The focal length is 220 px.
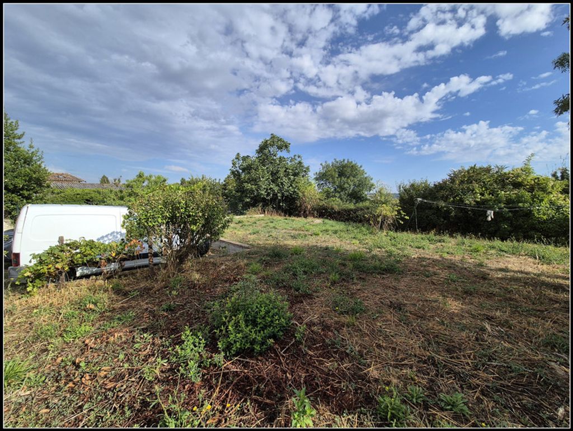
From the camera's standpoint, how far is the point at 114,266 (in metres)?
4.05

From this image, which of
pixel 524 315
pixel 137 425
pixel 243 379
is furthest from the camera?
pixel 524 315

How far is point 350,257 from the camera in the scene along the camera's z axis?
5.32 metres

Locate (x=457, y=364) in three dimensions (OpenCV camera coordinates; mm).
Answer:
(1516, 1320, 1963)

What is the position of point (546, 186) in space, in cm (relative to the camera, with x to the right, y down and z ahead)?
(1174, -131, 1000)

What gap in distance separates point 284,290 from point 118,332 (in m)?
2.10

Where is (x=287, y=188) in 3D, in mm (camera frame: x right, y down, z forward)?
(74, -2376, 19578)

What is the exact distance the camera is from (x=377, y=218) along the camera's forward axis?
11734 millimetres

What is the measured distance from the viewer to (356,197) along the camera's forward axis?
92.3 feet

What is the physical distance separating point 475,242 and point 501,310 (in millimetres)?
6137

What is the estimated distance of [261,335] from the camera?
6.90ft

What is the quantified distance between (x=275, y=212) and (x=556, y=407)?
18189 mm

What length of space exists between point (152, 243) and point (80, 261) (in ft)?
3.42

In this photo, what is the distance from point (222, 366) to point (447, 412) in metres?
1.72

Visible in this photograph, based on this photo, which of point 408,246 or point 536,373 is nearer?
point 536,373

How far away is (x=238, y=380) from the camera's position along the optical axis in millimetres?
1829

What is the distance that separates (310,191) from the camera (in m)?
18.7

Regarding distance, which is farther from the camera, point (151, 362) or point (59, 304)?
point (59, 304)

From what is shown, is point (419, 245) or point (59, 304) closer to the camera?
point (59, 304)

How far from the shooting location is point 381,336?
92.4 inches

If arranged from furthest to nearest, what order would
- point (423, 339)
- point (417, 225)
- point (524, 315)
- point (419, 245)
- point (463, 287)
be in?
point (417, 225) > point (419, 245) > point (463, 287) > point (524, 315) > point (423, 339)

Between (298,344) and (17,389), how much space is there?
7.62 feet

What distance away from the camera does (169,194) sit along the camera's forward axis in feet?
13.6
